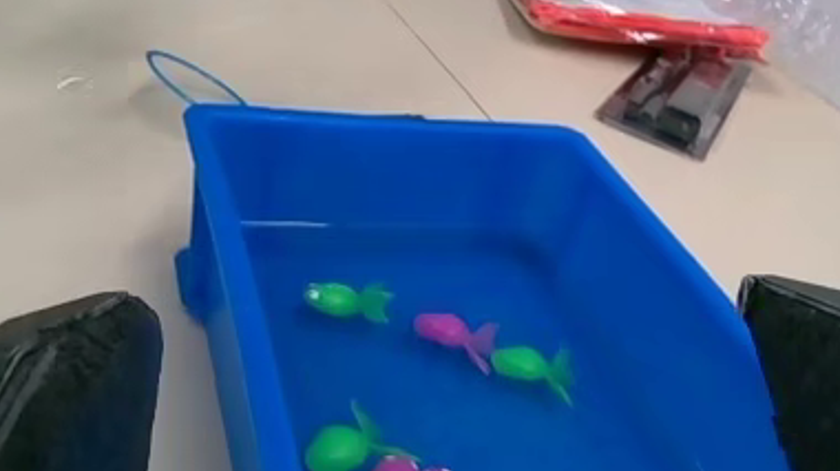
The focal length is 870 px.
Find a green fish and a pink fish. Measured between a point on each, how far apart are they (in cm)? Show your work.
Green fish: pixel (339, 301), depth ≈ 35.6 cm
Pink fish: pixel (447, 330), depth ≈ 36.2 cm
Gap in the image plane ≈ 4.6 cm
Depth gap = 36.2 - 35.6 = 0.6 cm
Distance = √(gap in the image plane² + depth gap²) = √(4.6² + 0.6²) = 4.6 cm
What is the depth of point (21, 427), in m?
0.065
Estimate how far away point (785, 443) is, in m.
0.091
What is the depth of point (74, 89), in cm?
51.4
